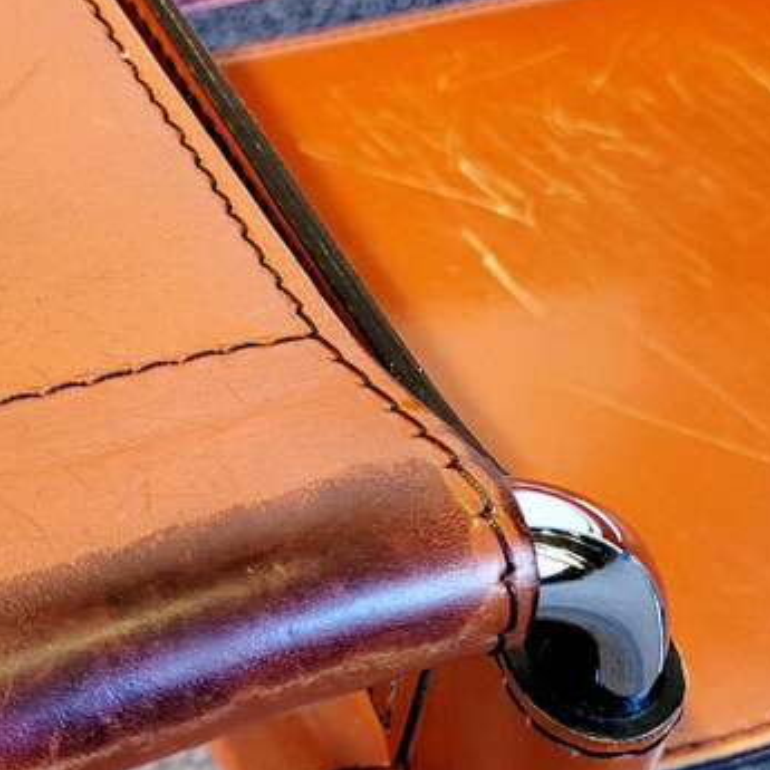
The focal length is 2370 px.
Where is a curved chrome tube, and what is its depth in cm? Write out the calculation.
Pixel: (597, 588)
Edge pixels: (536, 485), (652, 684)
Size in the image = √((652 − 536)² + (684 − 485)²) = 230 px
Actual size ≈ 3.8 cm
Distance = focal length × actual size / size in the image = 2370 × 3.8 / 230 = 39.2 cm
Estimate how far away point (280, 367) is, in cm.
38.7
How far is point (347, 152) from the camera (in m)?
0.67
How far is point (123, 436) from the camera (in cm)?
37.5
